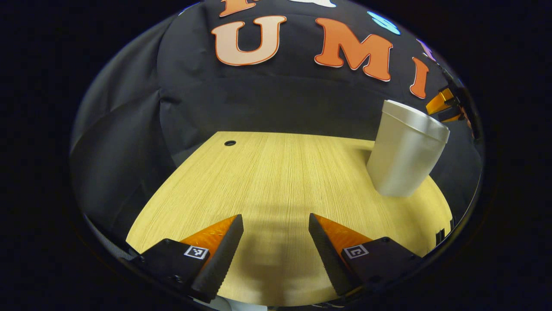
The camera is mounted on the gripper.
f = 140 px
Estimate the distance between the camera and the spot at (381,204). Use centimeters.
26.5 cm
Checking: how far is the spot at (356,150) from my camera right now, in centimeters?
51.4 cm
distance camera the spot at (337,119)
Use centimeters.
55.4 cm
